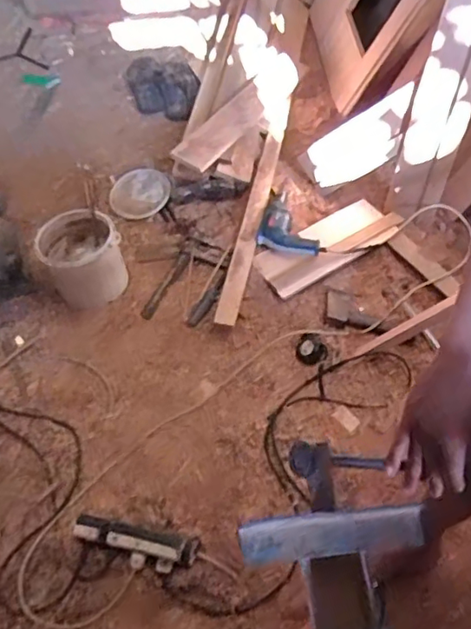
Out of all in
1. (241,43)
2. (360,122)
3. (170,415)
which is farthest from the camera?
(241,43)

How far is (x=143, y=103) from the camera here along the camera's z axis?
2.216 meters

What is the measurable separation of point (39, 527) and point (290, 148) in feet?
4.368

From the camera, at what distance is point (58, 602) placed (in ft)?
4.364

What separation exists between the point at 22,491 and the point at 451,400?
114.3cm

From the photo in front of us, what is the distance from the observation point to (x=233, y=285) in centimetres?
161.5

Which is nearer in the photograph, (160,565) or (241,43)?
(160,565)

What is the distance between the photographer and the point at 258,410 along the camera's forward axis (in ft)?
4.755

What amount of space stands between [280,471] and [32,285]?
3.140ft

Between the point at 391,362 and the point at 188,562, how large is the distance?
0.650 m

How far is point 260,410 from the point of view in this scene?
144.7 centimetres

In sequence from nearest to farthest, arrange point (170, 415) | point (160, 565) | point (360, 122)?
1. point (160, 565)
2. point (170, 415)
3. point (360, 122)

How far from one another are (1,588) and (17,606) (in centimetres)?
5.3

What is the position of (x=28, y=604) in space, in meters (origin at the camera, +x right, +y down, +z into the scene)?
(-0.412, 0.580, 1.333)

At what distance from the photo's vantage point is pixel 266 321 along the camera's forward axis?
5.172 ft

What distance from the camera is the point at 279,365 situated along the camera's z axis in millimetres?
1495

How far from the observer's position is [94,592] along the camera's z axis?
1.328 meters

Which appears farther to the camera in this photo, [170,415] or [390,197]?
[390,197]

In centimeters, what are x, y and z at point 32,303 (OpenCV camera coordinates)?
(-55.9, -4.3, 170.2)

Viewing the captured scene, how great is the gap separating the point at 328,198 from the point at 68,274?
83.9cm

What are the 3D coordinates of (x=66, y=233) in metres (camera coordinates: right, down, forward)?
(-0.476, -0.242, 1.692)

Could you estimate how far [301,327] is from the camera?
1539 millimetres
